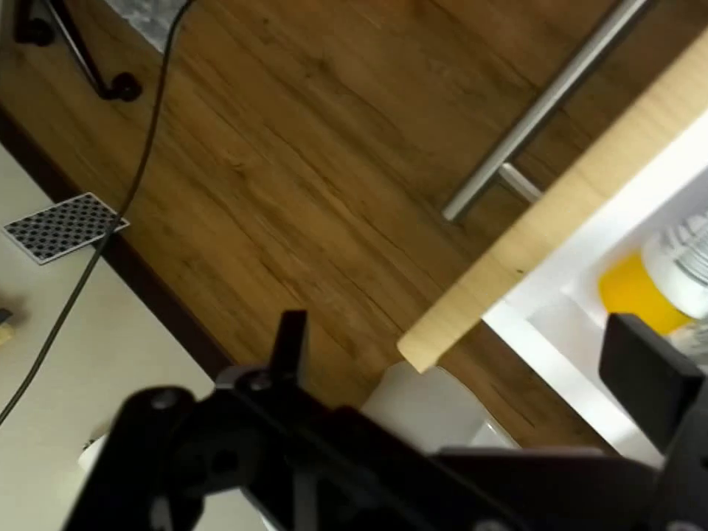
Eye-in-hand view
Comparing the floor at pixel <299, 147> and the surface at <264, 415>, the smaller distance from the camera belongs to the surface at <264, 415>.
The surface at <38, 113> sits 176cm from the camera.
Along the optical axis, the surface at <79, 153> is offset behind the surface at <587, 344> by 146cm.
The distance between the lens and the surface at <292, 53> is 120cm.
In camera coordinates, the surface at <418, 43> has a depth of 105cm.
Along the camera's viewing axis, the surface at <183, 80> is 138cm out.
